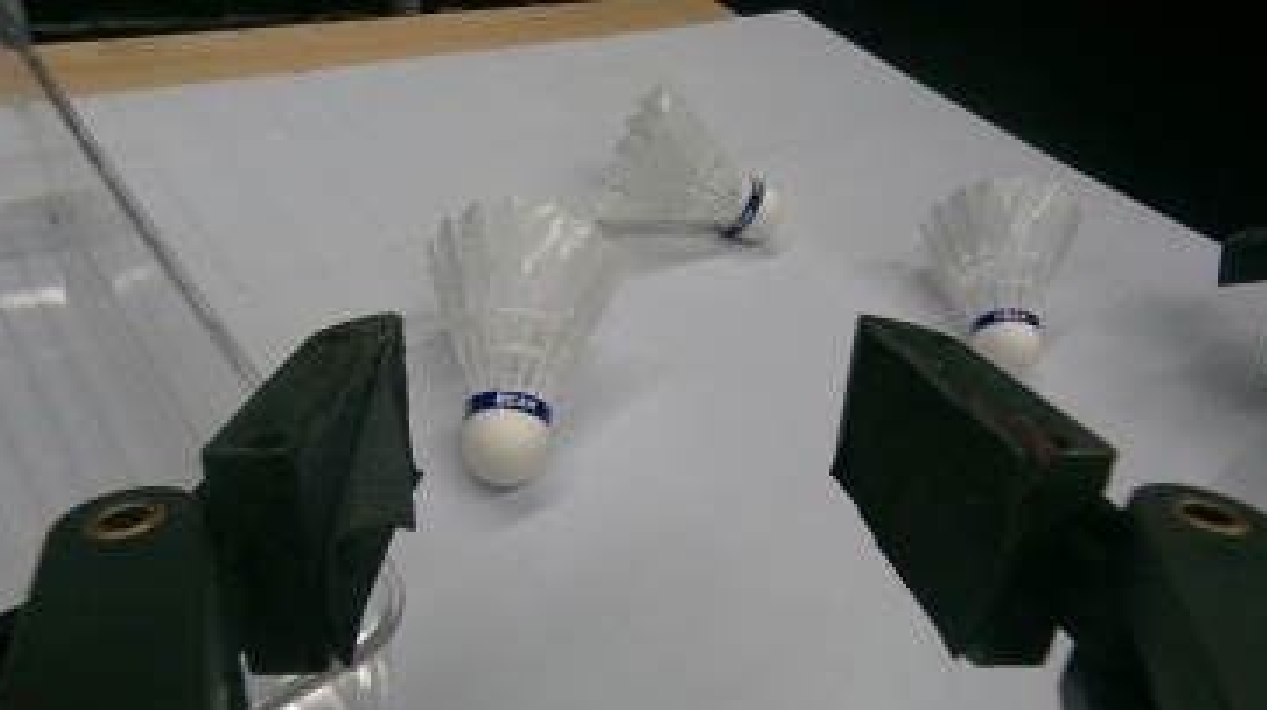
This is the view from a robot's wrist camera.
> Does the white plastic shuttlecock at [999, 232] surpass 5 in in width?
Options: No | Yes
No
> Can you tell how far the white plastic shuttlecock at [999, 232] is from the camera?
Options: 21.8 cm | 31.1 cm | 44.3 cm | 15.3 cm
31.1 cm
